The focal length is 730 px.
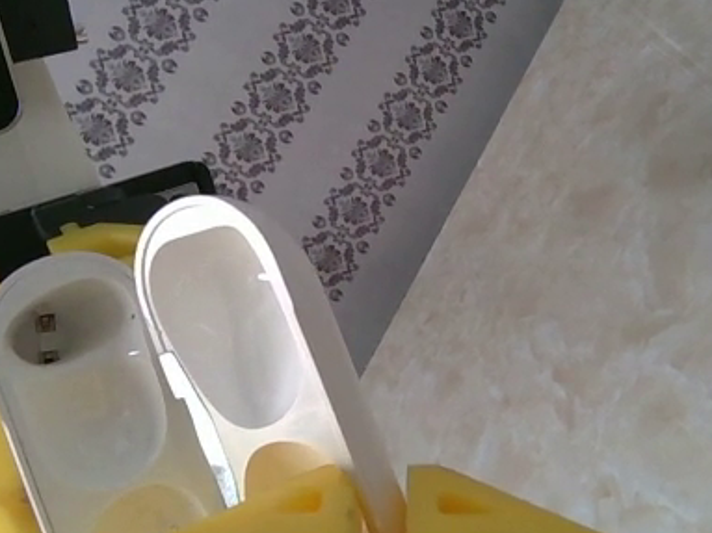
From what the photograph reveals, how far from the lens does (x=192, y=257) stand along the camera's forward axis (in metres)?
0.100

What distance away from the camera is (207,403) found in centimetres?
10.3

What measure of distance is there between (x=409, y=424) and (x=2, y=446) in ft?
1.748

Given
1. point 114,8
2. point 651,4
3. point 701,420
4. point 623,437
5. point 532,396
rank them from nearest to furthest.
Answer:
1. point 701,420
2. point 623,437
3. point 532,396
4. point 651,4
5. point 114,8

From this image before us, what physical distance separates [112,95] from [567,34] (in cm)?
45.2

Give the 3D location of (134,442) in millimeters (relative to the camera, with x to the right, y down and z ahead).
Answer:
(-31, 25, 106)

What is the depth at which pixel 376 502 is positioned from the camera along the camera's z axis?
86mm

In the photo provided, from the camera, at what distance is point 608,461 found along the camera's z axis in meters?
0.408

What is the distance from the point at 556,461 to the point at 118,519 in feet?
1.262

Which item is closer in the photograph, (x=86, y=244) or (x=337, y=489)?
(x=337, y=489)

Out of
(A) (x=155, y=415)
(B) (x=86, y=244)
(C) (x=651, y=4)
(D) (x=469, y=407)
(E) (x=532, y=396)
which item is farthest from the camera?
(C) (x=651, y=4)

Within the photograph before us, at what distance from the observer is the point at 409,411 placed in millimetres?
627

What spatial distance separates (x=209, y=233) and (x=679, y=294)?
383 mm

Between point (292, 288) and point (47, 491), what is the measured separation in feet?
0.145

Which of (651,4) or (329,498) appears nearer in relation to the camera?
(329,498)

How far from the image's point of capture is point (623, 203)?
1.663 feet

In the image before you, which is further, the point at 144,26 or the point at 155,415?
the point at 144,26

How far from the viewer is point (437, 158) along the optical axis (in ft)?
2.677

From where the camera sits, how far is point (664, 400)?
1.289 feet

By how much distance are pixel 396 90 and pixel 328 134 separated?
0.303ft

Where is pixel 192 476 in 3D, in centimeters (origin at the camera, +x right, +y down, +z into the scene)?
(-2.4, 3.0, 10.8)

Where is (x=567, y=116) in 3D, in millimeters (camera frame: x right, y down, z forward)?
(187, -133, 634)

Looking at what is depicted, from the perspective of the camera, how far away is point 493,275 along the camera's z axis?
0.613m
